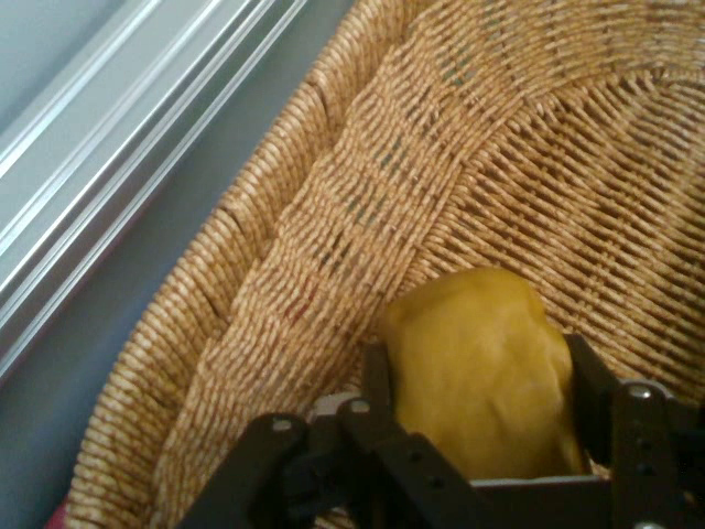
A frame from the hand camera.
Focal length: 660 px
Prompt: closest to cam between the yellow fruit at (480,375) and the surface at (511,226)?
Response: the yellow fruit at (480,375)

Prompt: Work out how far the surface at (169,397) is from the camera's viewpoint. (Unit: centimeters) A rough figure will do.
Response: approximately 17 cm

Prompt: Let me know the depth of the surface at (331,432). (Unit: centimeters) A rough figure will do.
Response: approximately 14 cm

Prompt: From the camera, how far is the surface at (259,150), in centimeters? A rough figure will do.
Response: approximately 19 cm

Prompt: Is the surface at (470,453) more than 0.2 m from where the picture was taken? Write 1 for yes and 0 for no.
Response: 0

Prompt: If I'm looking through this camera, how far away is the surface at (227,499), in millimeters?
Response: approximately 109 mm

